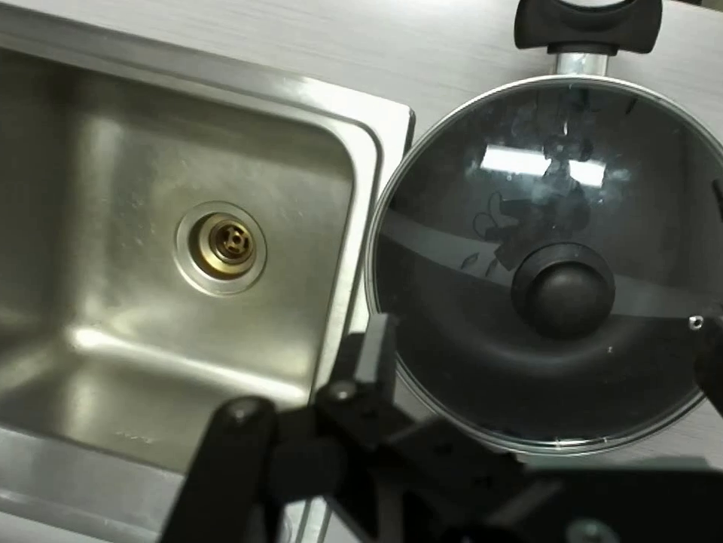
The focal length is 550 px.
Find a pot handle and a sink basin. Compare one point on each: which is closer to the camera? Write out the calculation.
Pot handle: at (587, 30), depth ≈ 31.6 cm
Sink basin: at (107, 250), depth ≈ 71.8 cm
Compare the depths: 31.6 < 71.8
Answer: pot handle
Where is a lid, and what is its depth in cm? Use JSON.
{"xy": [469, 362], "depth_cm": 39.1}
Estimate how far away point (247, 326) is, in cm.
72.0
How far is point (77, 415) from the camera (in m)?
0.639
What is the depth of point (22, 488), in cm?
60.0
